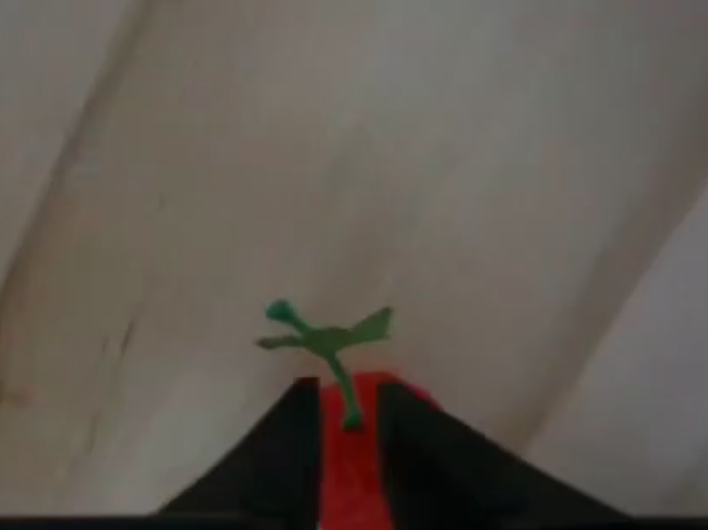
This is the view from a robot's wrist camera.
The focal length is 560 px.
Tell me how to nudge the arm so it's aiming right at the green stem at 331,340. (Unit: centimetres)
left: 0.2, up: 0.2

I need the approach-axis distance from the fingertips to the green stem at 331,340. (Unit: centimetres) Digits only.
3.1

